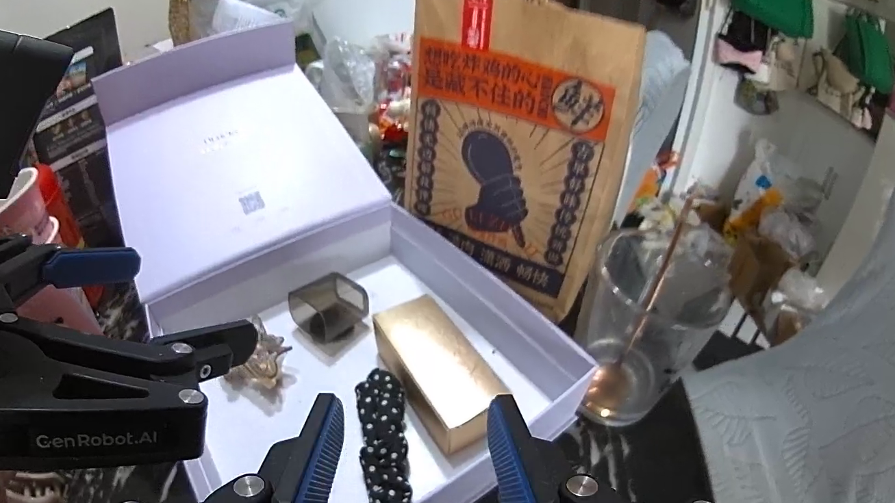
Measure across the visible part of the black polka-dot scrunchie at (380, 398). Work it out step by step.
Real size ~ 2.5 cm
Edge pixels: (362, 446), (406, 442)
Size in pixels = sqrt((406 - 362)**2 + (446 - 442)**2) = 44 px
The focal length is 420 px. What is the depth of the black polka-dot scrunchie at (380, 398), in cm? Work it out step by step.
Depth = focal length * real size / size in pixels = 420 * 2.5 / 44 = 23.9 cm
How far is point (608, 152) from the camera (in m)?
0.232
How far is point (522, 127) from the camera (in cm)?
25.7
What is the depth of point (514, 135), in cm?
26.5
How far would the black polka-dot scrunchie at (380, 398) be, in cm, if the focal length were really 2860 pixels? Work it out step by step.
Depth = focal length * real size / size in pixels = 2860 * 2.5 / 44 = 162.5 cm
